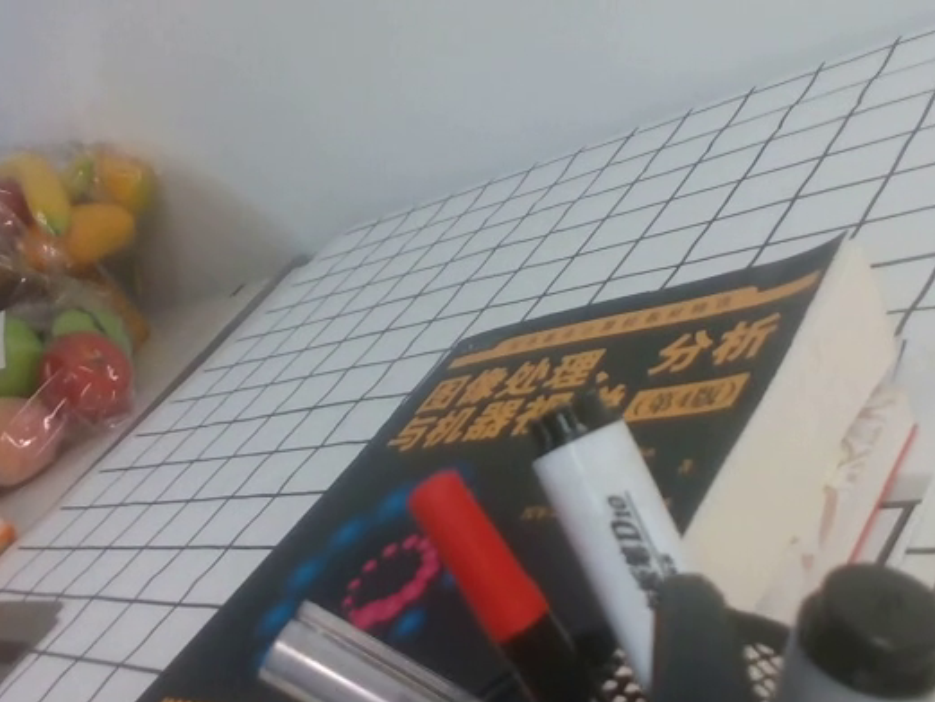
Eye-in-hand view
In the real world, how long is the red cap (m)?
0.03 m.
Let me know the depth of the red cap.
1) 0.11 m
2) 0.16 m
2
